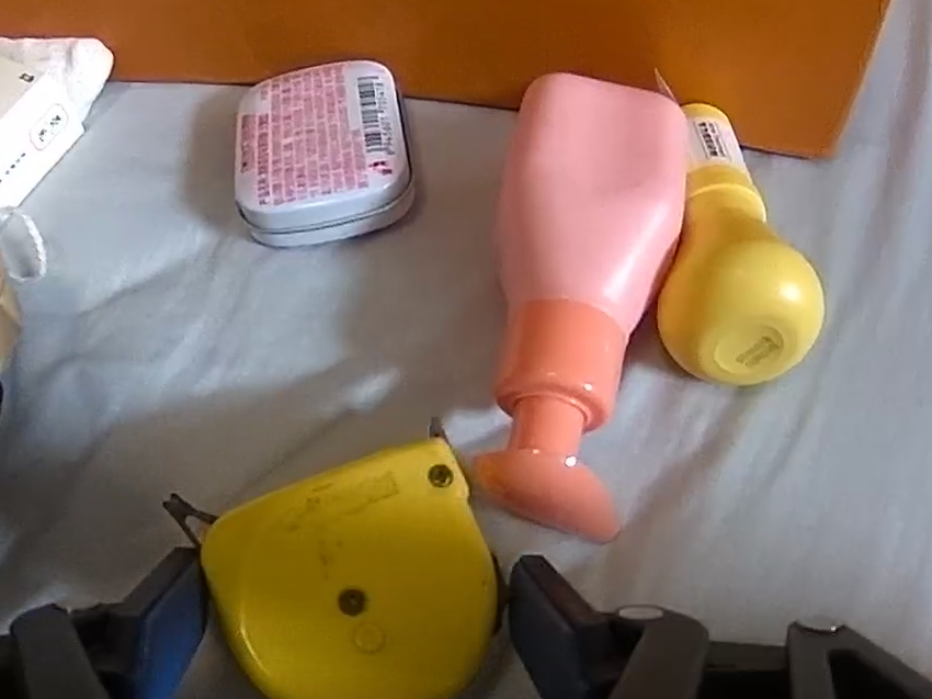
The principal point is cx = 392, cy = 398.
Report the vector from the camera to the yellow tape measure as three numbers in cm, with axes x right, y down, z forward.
(-0.2, 3.7, 13.1)
